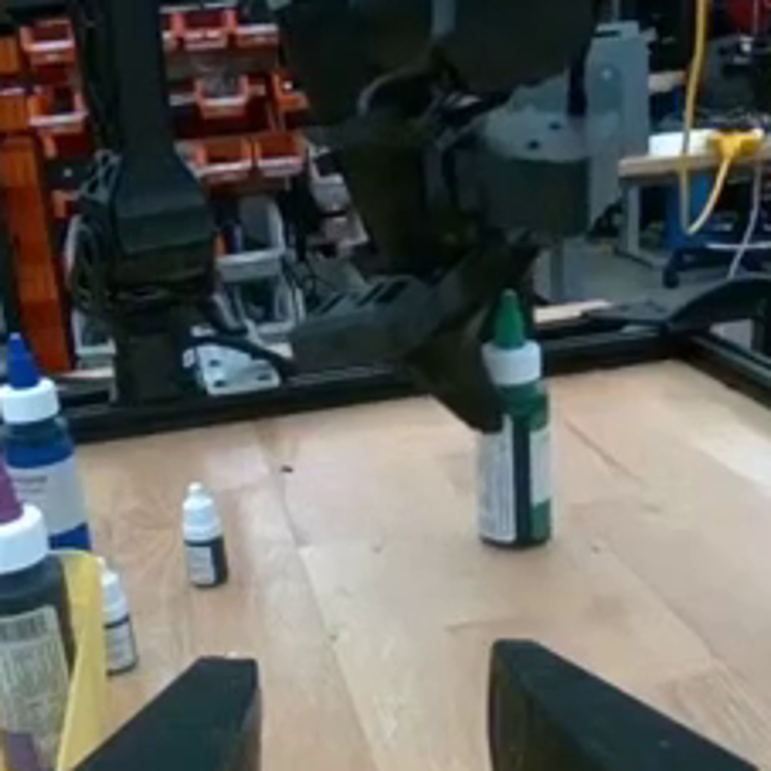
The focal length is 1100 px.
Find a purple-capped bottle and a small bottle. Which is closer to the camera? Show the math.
Purple-capped bottle: at (11, 568), depth ≈ 34.9 cm
Small bottle: at (517, 443), depth ≈ 50.9 cm
Compare the depths: 34.9 < 50.9
Answer: purple-capped bottle
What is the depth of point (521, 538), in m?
0.522
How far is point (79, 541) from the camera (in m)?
0.550
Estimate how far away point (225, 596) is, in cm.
51.1
